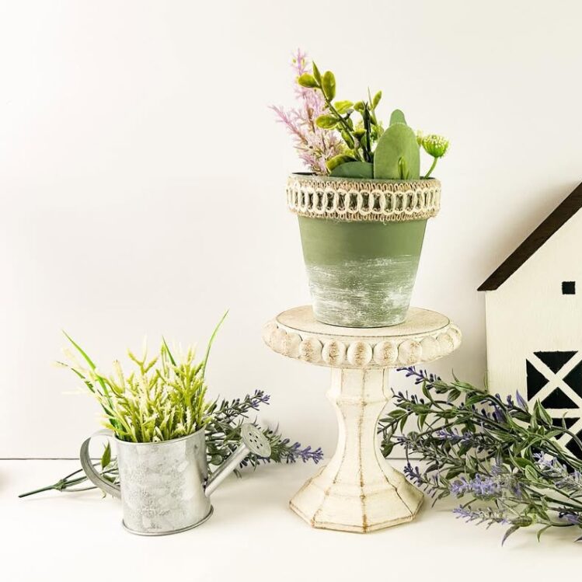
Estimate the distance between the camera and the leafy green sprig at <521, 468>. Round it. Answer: I'd estimate 31 inches.
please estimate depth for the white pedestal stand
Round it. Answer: Roughly 32 inches from the viewpoint.
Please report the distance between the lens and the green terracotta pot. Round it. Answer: Roughly 31 inches from the viewpoint.
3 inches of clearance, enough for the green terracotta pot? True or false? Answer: false
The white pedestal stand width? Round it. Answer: Somewhere near 5 inches.
